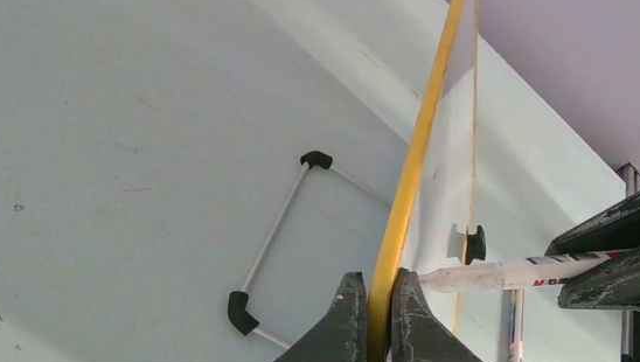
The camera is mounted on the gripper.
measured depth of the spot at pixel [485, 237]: 45.2 cm.
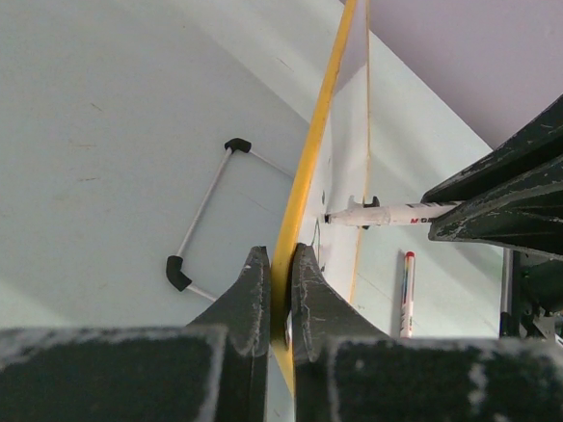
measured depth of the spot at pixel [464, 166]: 61.9 cm.
